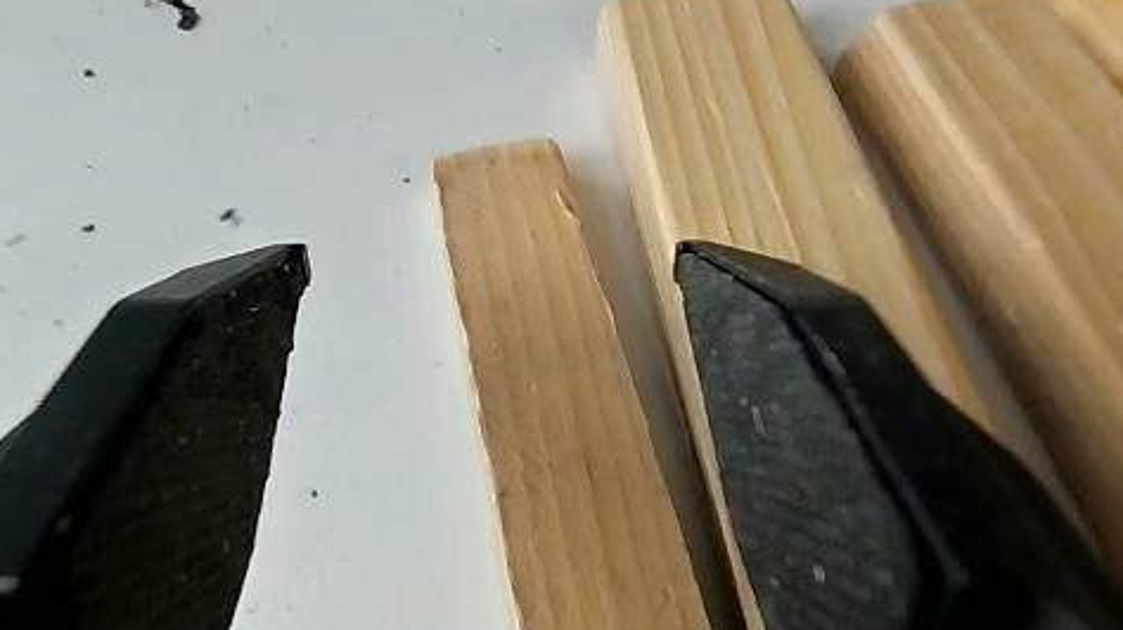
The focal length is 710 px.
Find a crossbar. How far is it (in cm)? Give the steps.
Location: (567, 403)
Endpoints: (488, 473), (651, 430)
Span in pixels = sqrt((651 - 488)^2 + (473 - 430)^2) = 169 px
Physical span: about 2.5 cm
Distance = focal length * physical span / span in pixels = 710 * 2.5 / 169 = 10.5 cm
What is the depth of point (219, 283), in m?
0.080
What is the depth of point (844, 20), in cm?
16.2
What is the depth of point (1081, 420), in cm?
10.3
